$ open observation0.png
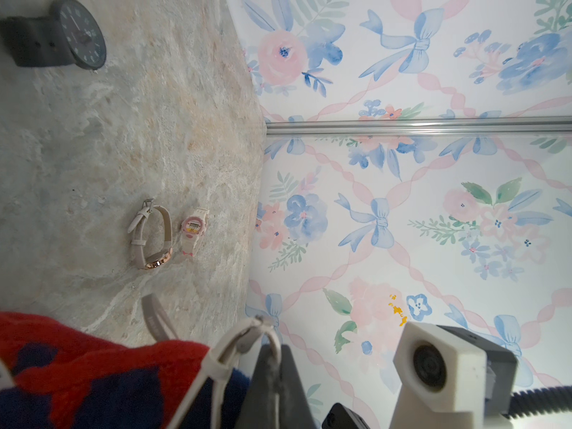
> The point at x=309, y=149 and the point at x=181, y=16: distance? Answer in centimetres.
51.4 cm.
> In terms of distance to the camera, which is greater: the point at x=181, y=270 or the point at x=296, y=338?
The point at x=296, y=338.
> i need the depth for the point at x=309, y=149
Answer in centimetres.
77.5 cm.
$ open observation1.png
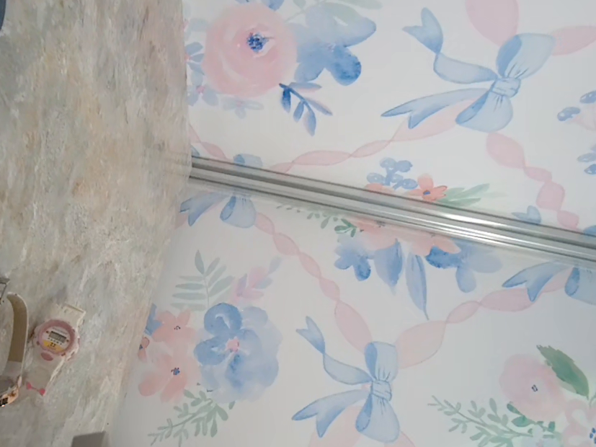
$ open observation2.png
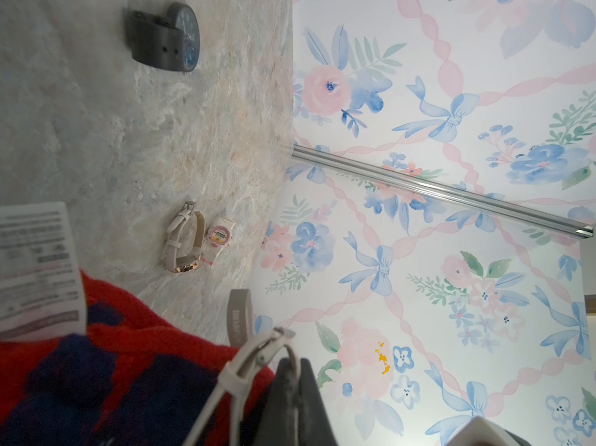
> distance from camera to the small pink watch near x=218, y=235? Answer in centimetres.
33.6 cm.
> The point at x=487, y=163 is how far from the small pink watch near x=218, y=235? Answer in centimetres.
71.1 cm.
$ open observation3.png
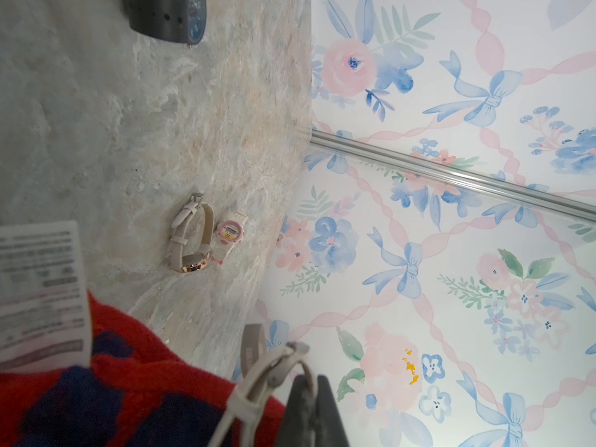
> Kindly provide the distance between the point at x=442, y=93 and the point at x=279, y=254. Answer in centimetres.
51.4 cm.
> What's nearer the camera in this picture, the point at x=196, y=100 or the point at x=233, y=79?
The point at x=196, y=100.
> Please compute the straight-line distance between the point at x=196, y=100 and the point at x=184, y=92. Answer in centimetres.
1.9 cm.
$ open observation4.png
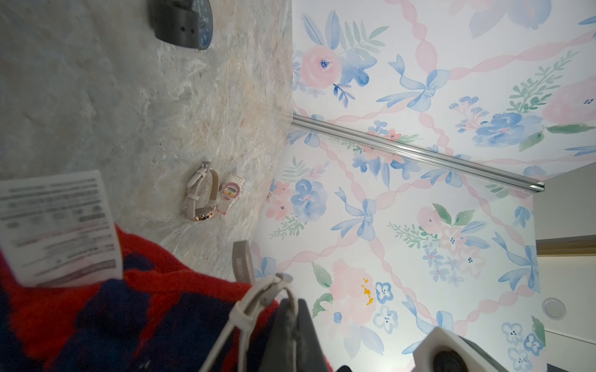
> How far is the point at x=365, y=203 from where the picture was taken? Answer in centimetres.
75.0 cm.
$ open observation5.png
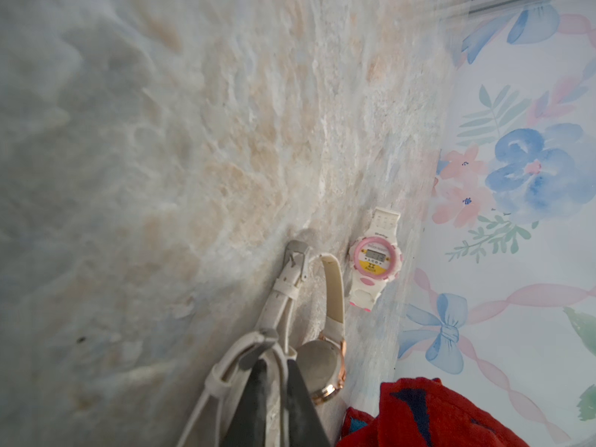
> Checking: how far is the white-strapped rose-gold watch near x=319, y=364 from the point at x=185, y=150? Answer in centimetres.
10.7 cm.
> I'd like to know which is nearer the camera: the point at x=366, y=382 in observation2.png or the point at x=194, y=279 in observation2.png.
The point at x=194, y=279 in observation2.png.
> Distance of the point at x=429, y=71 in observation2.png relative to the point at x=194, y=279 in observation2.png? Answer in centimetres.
55.8 cm.
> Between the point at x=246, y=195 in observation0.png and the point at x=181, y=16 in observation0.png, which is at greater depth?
The point at x=246, y=195 in observation0.png.
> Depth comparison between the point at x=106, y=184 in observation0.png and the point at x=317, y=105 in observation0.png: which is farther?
The point at x=317, y=105 in observation0.png.
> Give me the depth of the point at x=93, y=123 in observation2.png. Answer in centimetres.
14.8 cm.
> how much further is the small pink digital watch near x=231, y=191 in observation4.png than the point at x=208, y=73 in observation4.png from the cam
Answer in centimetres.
10.5 cm.
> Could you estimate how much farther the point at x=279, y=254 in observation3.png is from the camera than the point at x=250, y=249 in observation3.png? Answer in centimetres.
24.3 cm.
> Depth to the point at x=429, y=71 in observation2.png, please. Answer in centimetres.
49.9 cm.
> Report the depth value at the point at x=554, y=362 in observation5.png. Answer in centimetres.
43.6 cm.
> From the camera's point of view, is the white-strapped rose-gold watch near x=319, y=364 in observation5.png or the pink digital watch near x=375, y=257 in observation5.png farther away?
The pink digital watch.
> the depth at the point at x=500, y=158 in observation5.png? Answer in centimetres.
46.2 cm.
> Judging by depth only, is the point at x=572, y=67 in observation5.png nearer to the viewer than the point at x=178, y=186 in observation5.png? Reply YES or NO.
NO.
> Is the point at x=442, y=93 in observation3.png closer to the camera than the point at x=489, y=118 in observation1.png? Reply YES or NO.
YES.
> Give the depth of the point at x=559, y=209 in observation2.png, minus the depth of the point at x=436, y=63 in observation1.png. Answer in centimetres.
10.0 cm.
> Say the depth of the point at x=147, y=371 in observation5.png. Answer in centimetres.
6.4 cm.
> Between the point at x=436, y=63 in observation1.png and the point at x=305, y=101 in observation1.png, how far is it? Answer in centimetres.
15.8 cm.
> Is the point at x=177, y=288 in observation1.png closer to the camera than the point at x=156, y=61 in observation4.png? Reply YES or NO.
NO.
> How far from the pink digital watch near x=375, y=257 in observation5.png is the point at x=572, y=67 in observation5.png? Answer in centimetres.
50.4 cm.
